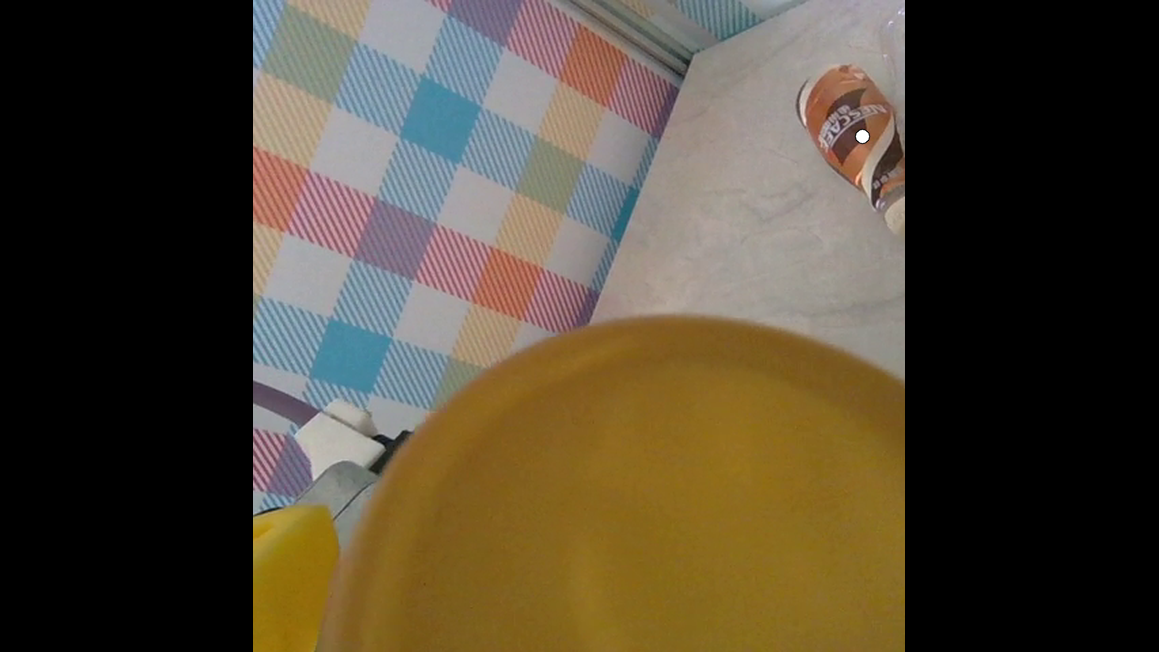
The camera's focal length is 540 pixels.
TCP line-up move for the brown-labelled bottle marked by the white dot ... 23.4 cm to the right, then 2.6 cm up
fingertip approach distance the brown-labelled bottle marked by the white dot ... 35.7 cm
